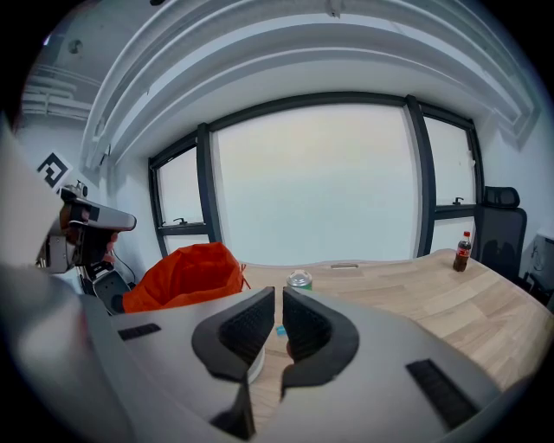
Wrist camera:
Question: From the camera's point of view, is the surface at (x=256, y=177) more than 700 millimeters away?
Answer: Yes

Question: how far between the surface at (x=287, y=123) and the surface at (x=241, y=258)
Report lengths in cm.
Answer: About 113 centimeters

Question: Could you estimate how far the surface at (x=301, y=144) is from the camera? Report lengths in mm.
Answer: About 810 millimeters

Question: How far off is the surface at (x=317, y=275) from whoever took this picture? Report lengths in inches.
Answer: About 19 inches

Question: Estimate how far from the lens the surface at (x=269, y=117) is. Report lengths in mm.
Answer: About 818 millimeters

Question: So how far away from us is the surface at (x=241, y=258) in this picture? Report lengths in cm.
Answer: About 110 centimeters

